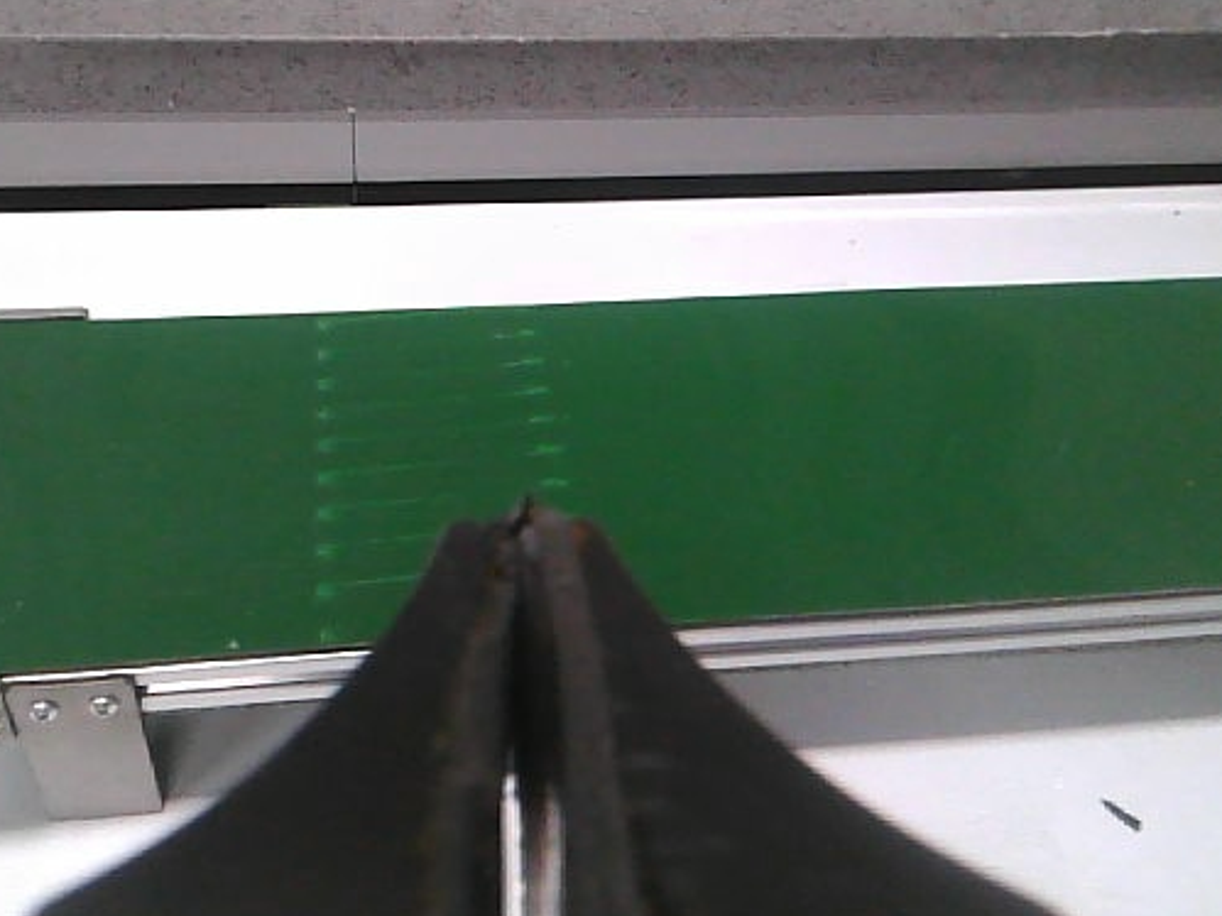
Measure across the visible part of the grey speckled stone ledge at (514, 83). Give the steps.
Real span ≈ 3.4 cm
Endpoints: (514, 42), (514, 110)
Apparent span = 110 − 42 = 68 px
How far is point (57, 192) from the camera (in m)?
0.602
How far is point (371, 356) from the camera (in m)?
0.430
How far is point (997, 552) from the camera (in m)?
0.373
